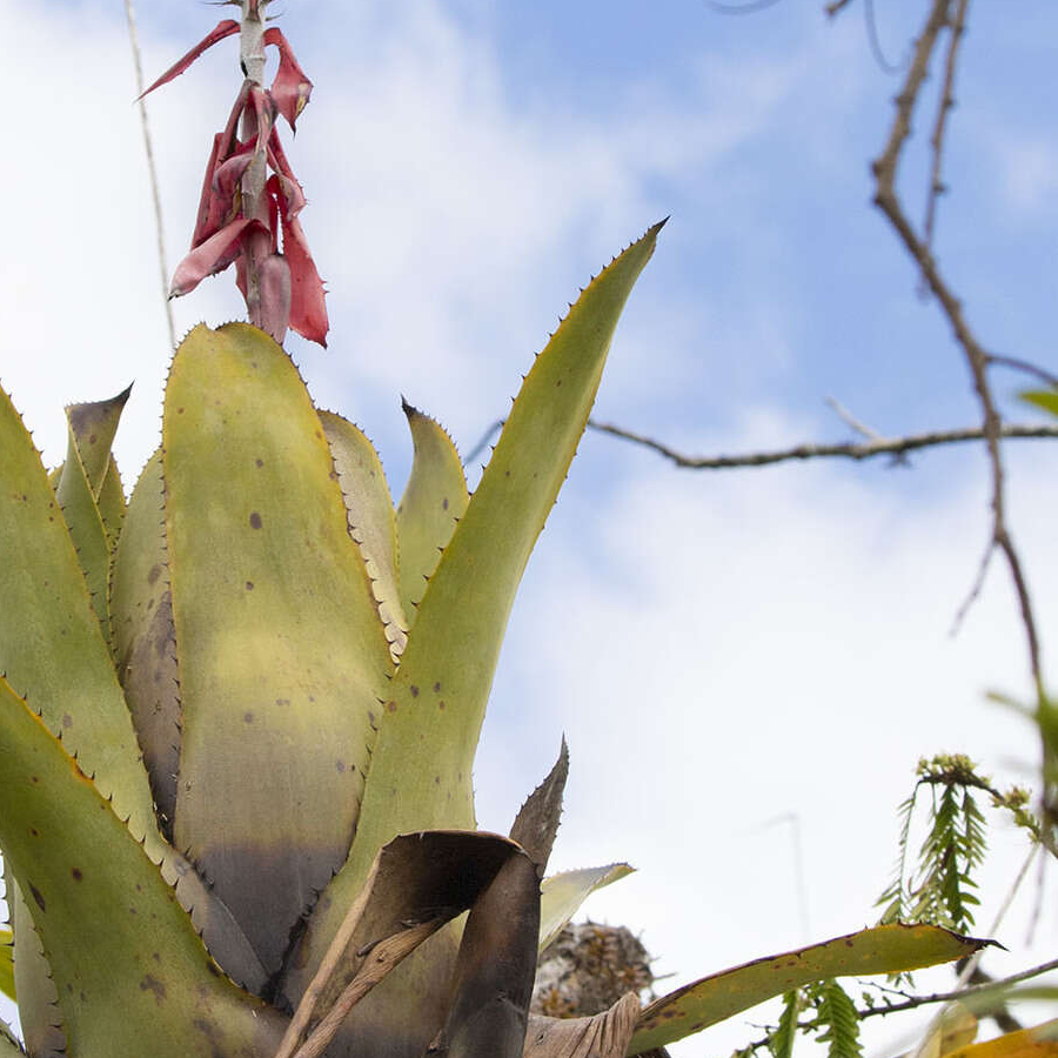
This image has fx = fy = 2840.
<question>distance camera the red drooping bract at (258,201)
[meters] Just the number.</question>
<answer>1.69</answer>
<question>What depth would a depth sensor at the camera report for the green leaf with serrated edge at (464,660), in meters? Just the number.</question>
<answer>1.51</answer>
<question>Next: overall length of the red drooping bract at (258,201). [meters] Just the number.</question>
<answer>0.19</answer>
